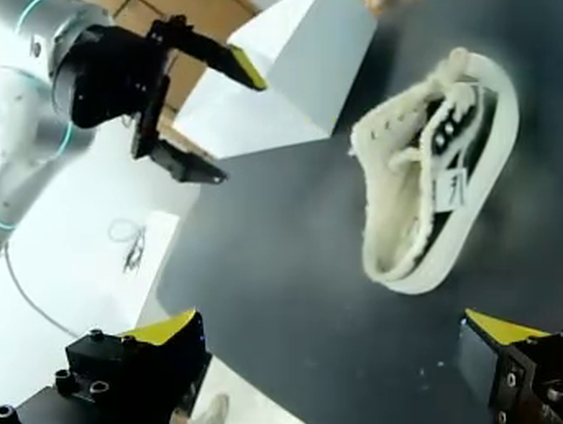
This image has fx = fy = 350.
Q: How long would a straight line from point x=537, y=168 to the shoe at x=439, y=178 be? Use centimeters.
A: Approx. 10.6 cm
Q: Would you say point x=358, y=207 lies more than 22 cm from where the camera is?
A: Yep
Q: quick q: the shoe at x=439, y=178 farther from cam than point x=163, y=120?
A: Nope
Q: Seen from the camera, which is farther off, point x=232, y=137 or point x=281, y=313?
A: Point x=232, y=137
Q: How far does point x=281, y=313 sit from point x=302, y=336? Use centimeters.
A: Approx. 5.1 cm
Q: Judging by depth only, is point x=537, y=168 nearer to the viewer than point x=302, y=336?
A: Yep
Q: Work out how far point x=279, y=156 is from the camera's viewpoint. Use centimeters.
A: Approx. 60.1 cm
